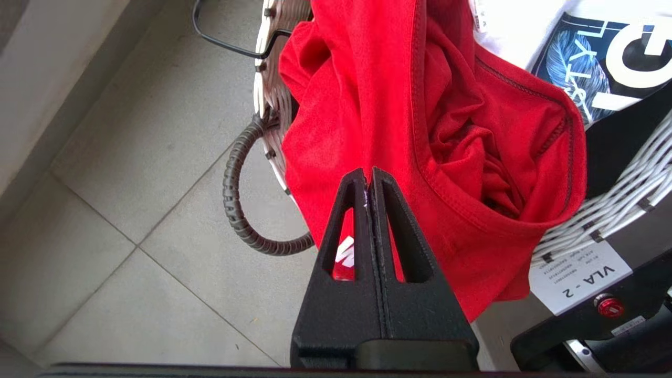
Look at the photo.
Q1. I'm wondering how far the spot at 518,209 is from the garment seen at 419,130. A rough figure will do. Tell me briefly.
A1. My estimate is 101 mm.

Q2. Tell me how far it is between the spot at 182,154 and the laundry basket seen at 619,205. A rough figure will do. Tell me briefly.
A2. 674 mm

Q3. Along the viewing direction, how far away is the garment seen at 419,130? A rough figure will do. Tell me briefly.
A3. Estimated at 190 mm.

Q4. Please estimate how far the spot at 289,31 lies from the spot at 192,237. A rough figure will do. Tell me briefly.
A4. Roughly 588 mm in a straight line.

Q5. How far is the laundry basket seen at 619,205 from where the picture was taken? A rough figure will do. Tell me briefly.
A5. Around 285 mm.

